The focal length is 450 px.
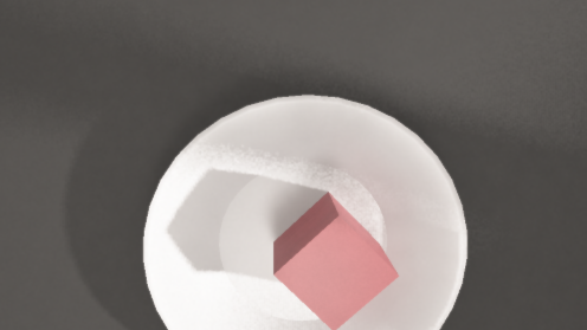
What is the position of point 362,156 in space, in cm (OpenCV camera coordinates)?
(3.2, -0.4, 21.3)

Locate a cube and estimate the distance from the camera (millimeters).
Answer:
(331, 263), 189 millimeters

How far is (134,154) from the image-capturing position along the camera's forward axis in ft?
0.715

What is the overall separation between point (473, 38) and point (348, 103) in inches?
2.74

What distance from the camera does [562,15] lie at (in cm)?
21.4

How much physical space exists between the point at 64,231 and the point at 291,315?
12.3cm

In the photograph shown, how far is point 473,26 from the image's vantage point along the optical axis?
0.213m

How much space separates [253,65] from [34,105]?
105 mm

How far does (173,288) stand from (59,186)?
75 mm

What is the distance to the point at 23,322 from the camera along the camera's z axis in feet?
0.765

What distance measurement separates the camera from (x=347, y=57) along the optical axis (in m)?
0.213

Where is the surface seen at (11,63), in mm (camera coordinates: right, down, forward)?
(-131, -47, 207)

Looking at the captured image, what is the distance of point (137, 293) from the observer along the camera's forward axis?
23.3 centimetres

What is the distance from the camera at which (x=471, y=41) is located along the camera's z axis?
21.4cm

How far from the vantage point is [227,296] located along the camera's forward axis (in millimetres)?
228

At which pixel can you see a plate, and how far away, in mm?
(266, 193), 221 mm
